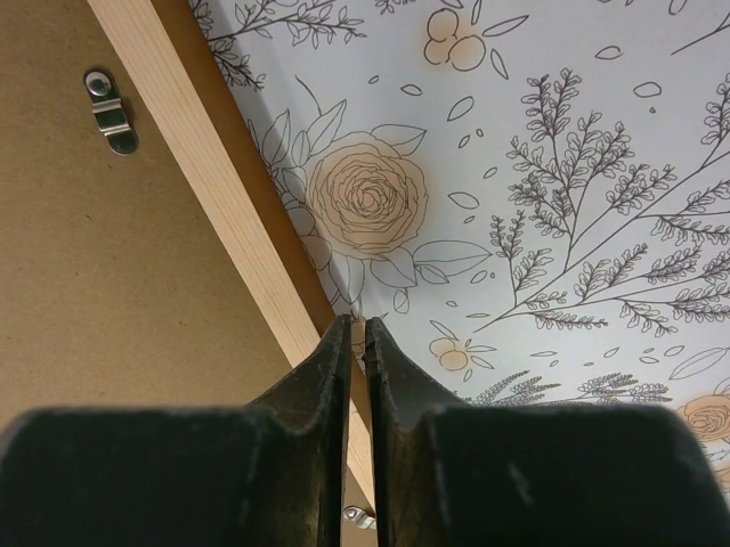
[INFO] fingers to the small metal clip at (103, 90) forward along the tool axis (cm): 3.8
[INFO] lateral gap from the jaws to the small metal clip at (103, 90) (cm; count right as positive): -7.0
